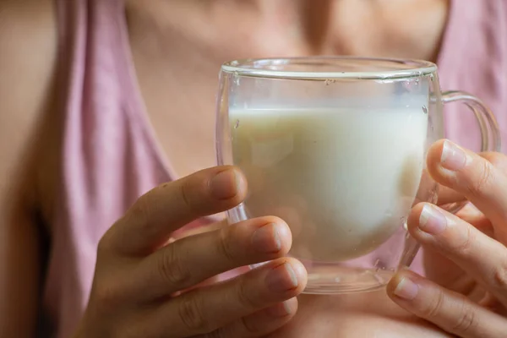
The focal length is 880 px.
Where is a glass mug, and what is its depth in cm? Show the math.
Location: (338, 155)
Endpoints: (247, 62), (417, 249)
Apparent size = √((417 - 247)² + (249 - 62)²) = 253 px
Actual size ≈ 9.3 cm
Depth = focal length × actual size / apparent size = 880 × 9.3 / 253 = 32.3 cm
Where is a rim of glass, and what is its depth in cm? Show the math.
Location: (291, 74)
Endpoints: (221, 68), (436, 69)
Apparent size = √((436 - 221)² + (69 - 68)²) = 215 px
Actual size ≈ 8.1 cm
Depth = focal length × actual size / apparent size = 880 × 8.1 / 215 = 33.2 cm
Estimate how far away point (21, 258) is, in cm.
45.8
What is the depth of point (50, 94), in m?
0.464
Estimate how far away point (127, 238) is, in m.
0.346
